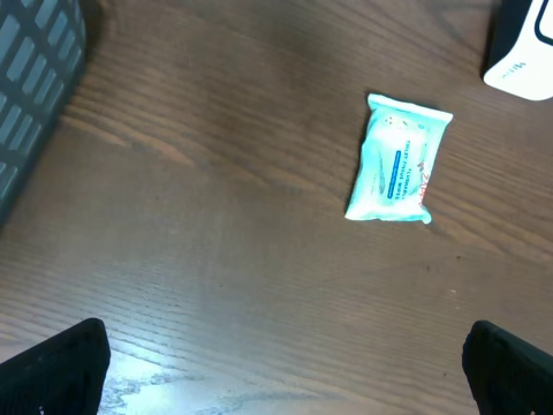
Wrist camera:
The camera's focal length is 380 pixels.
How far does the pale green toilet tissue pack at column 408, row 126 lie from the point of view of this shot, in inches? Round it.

The camera is 14 in from the pale green toilet tissue pack at column 408, row 126.

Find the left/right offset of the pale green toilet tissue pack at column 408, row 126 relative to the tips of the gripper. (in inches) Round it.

It comes to 5 in to the right.

